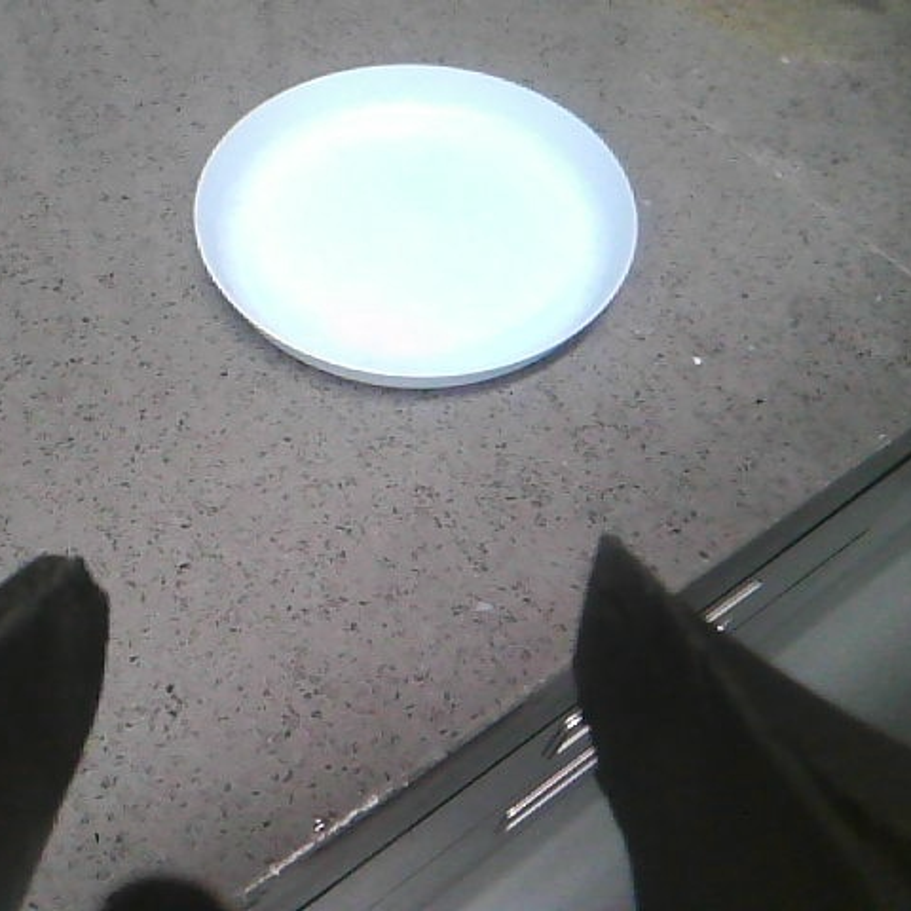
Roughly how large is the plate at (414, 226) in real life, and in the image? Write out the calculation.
True size ≈ 18.1 cm
Edges: (196, 225), (636, 225)
Size in the image = 636 - 196 = 440 px
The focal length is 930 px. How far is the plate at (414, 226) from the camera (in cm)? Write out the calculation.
Depth = focal length * true size / size in the image = 930 * 18.1 / 440 = 38.3 cm
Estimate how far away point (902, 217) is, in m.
0.41
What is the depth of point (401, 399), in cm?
35.6
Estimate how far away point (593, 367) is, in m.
0.36
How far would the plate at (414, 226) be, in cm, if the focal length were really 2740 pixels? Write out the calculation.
Depth = focal length * true size / size in the image = 2740 * 18.1 / 440 = 112.7 cm
